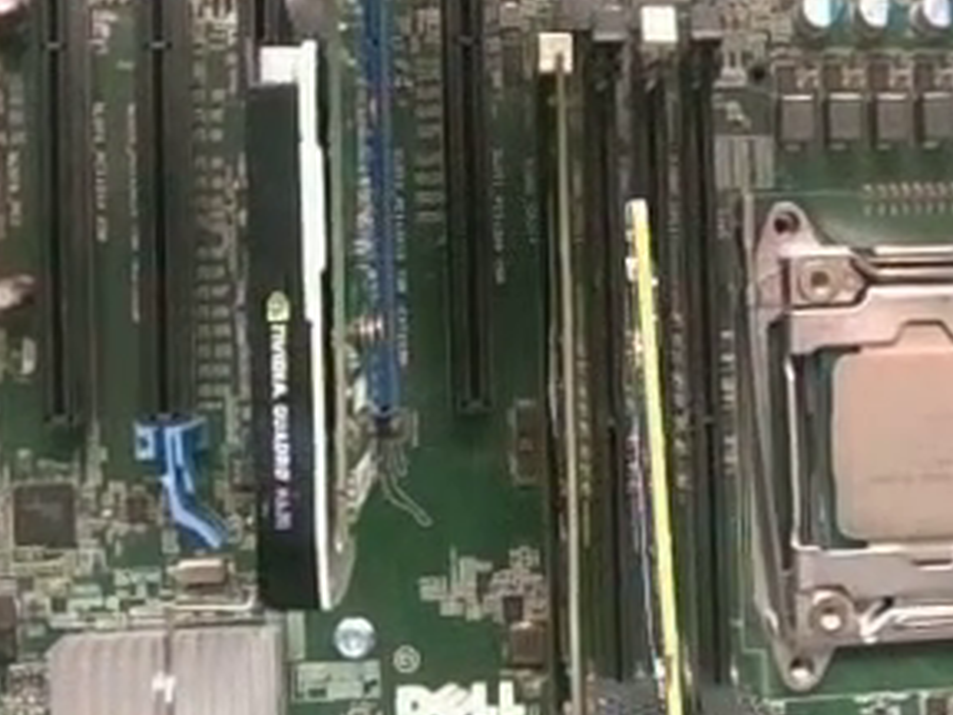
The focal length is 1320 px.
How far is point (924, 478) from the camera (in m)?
0.276
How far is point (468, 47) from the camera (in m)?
0.268
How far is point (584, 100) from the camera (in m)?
0.274
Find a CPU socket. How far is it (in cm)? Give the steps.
Pixel: (918, 372)
Edges: (911, 245), (935, 641)
Span in the image = √((935 - 911)² + (641 - 245)²) = 397 px
Physical span ≈ 8.4 cm
Depth = focal length × physical span / span in the image = 1320 × 8.4 / 397 = 27.9 cm
